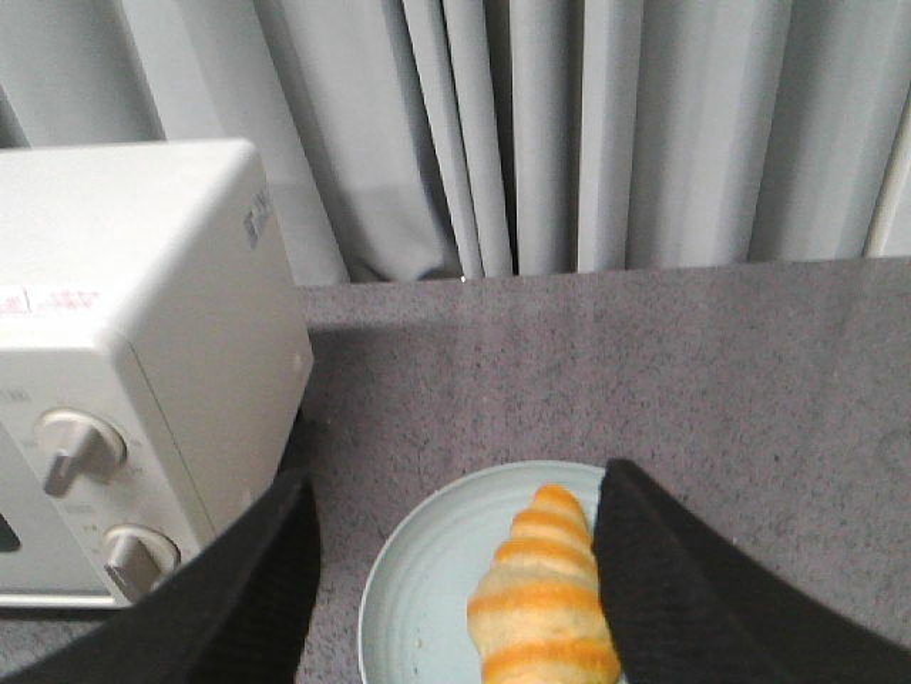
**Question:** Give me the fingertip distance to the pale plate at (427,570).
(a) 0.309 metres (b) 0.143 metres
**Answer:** a

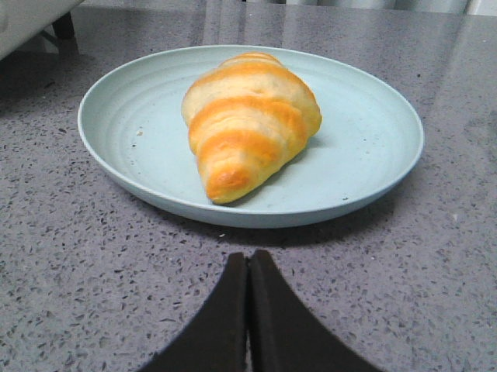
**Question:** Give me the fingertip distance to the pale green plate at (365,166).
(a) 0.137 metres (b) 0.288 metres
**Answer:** a

